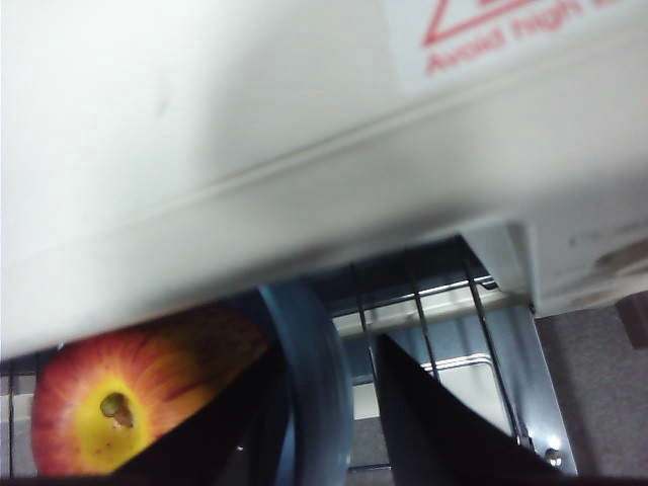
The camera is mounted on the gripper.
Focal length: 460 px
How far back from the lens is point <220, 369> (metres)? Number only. 0.116
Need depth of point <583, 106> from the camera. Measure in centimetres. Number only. 4.3
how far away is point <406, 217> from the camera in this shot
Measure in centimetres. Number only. 5.2
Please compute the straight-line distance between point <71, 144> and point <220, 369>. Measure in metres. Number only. 0.071
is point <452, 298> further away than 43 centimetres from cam No
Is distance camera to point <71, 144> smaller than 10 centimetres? Yes
